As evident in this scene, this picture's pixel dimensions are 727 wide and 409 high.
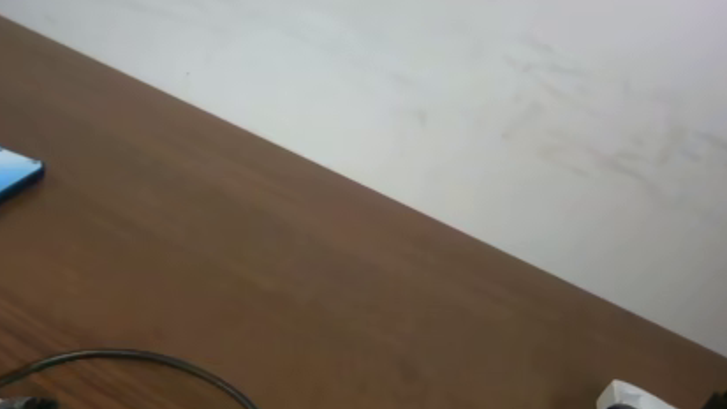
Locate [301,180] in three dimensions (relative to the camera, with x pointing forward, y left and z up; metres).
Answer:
(0.611, 0.067, 0.025)

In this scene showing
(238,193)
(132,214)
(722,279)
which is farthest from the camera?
(722,279)

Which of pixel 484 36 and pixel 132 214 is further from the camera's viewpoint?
pixel 484 36

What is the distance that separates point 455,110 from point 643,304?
289mm

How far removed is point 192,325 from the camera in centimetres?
36.1

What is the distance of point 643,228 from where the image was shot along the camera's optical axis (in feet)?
1.955

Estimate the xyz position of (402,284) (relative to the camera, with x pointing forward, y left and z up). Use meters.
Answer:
(0.502, -0.033, -0.070)

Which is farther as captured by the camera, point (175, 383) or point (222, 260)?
point (222, 260)

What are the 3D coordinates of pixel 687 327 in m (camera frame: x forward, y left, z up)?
(0.620, -0.342, -0.130)

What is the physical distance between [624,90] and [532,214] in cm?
14.9

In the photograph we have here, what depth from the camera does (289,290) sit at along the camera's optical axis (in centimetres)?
43.5

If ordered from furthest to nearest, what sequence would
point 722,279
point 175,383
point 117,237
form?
point 722,279 > point 117,237 > point 175,383

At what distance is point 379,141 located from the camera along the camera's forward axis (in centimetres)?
63.6

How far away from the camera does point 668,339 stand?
606mm

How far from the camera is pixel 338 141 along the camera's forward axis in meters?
0.648

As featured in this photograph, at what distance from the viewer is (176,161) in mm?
543

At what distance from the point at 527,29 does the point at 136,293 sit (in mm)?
425

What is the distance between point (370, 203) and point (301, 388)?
0.301 metres

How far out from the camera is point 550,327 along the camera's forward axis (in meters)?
0.535

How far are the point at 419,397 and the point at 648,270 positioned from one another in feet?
1.139

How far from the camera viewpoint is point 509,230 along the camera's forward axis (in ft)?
2.075

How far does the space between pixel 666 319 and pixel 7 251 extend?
0.622 m

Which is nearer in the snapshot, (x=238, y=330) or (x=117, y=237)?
(x=238, y=330)
